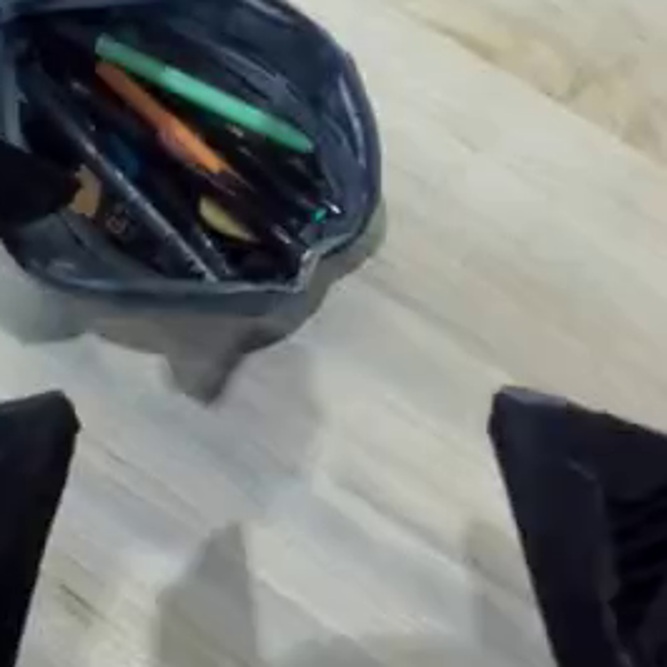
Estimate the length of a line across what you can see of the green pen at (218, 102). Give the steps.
Physical span ≈ 11.2 cm
Endpoints: (94, 40), (312, 149)
Apparent span = √((312 - 94)² + (149 - 40)²) = 244 px
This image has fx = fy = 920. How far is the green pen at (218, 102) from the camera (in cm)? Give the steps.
Distance = focal length × physical span / apparent span = 920 × 11.2 / 244 = 42.2 cm
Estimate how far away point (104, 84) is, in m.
0.437
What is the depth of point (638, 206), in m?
0.458
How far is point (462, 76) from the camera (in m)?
0.475
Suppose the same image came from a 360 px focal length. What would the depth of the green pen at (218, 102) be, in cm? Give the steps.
Distance = focal length × physical span / apparent span = 360 × 11.2 / 244 = 16.5 cm
